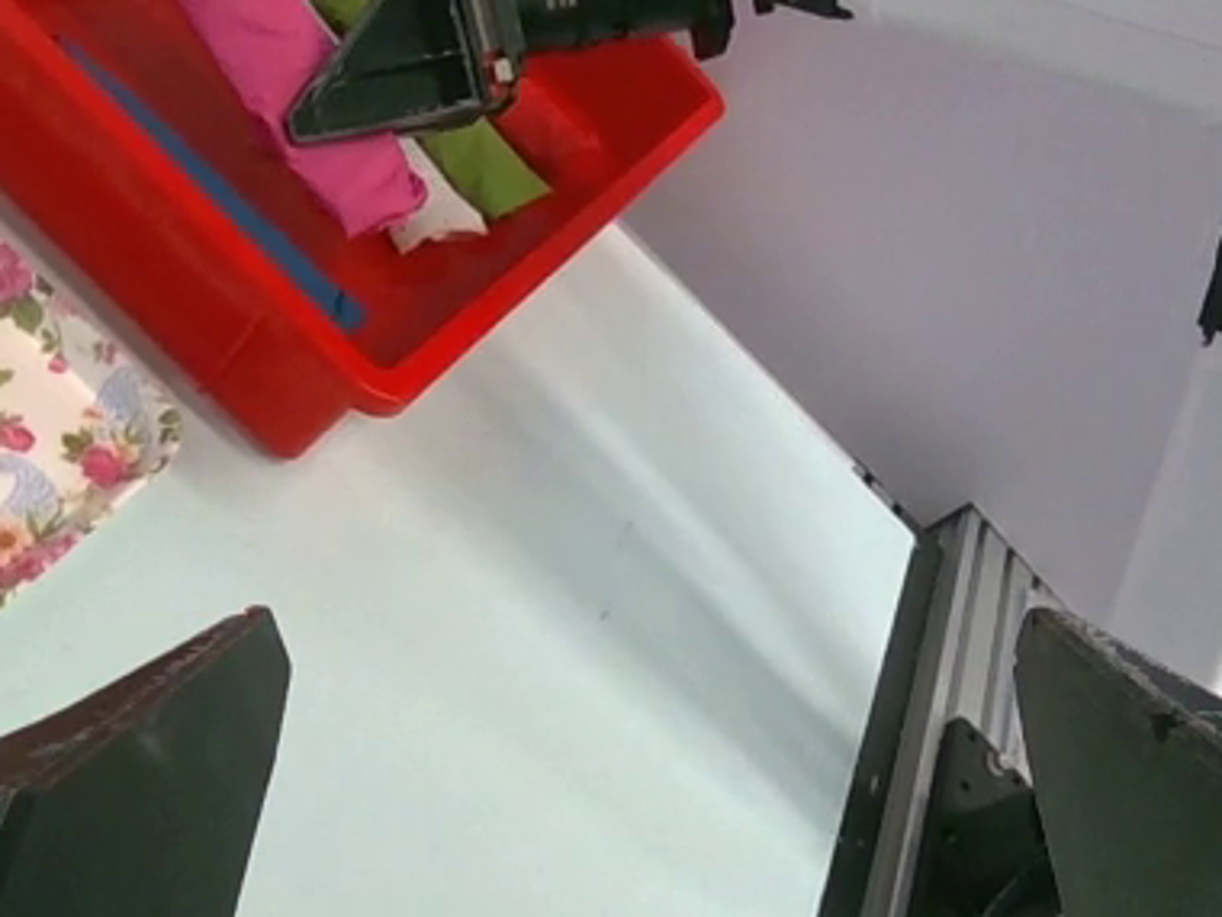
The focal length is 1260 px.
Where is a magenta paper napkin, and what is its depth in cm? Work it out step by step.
Location: (268, 40)
Edges: (223, 69), (308, 5)
Span in pixels = √((308 − 223)² + (69 − 5)²) = 106 px
True span ≈ 4.4 cm
Depth = focal length × true span ÷ span in pixels = 1260 × 4.4 ÷ 106 = 52.3 cm
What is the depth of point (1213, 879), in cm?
9.7
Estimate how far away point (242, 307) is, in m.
0.454
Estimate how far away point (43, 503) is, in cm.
42.4
